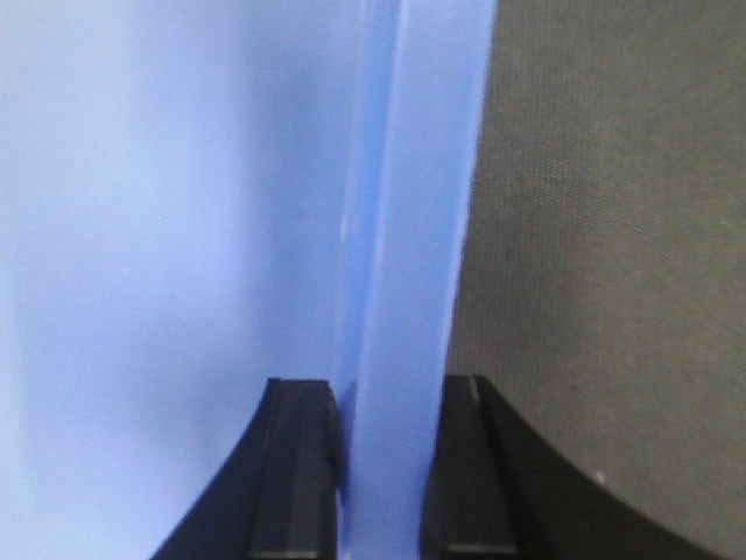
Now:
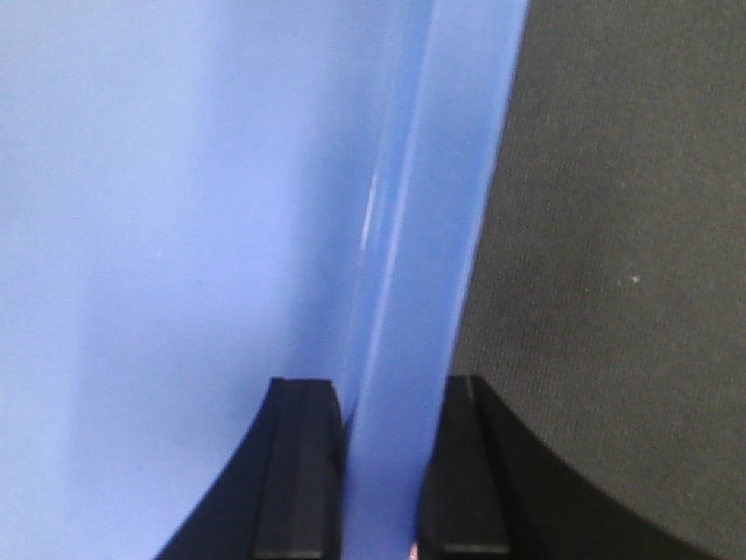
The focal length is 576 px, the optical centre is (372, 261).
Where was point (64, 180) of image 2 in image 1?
out of view
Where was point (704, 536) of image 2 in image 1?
[733, 509]
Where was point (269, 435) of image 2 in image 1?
on the gripper
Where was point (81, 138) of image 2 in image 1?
out of view
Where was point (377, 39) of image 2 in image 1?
out of view
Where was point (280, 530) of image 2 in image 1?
on the gripper
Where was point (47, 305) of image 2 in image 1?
out of view
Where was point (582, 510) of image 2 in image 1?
on the gripper
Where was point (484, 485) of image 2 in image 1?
on the gripper
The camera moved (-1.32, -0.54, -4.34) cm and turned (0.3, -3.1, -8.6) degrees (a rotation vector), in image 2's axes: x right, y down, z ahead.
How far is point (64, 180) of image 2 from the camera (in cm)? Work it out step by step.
Match in image 1: out of view, so can't triangulate
Depth by eye ~ 14.7 cm
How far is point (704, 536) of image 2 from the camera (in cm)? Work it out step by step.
Match in image 1: (733, 509)
Lens distortion: small
Without the rotation = (733, 509) rotated by (-0.3, 3.1, 8.6) degrees = (735, 577)
Parallax in y = 577 - 536 = 41 px
Pixels from centre = 577 - 261 = 316 px
Depth = (focal length * move down - pixels from centre * move ahead) / parallax = (576 * (-0.54) - 316 * (-4.34)) / 41 = (-311.04 - (-1371.44)) / 41 = 1060.4 / 41 = 25.9 cm
